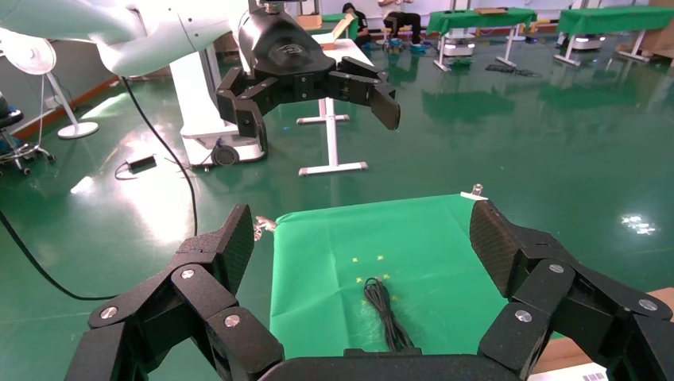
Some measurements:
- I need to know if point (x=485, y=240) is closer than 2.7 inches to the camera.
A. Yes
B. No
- B
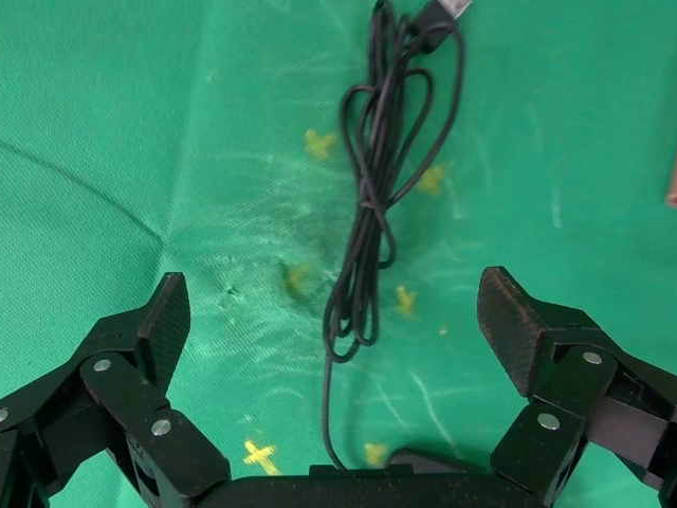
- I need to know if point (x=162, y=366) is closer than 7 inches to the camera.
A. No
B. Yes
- B
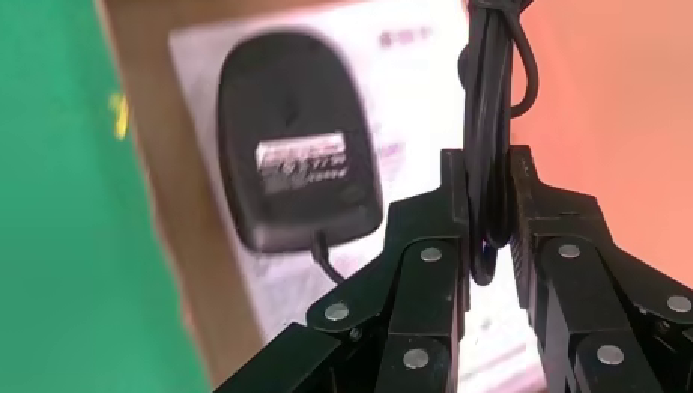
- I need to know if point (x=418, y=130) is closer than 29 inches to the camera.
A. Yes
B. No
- A
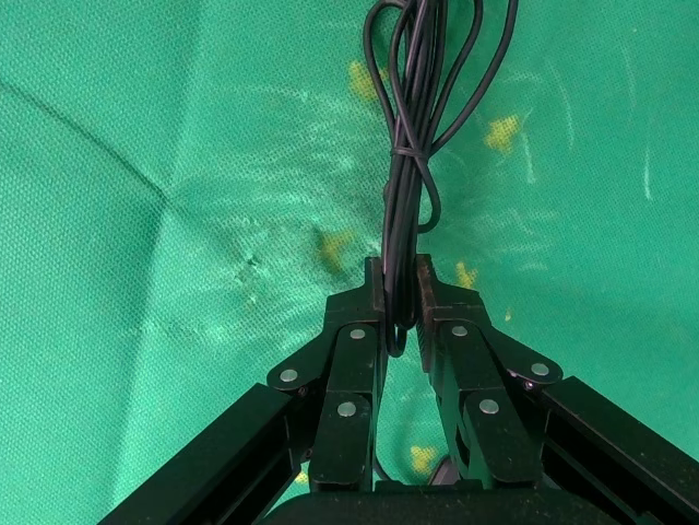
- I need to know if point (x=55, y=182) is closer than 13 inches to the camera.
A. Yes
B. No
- A
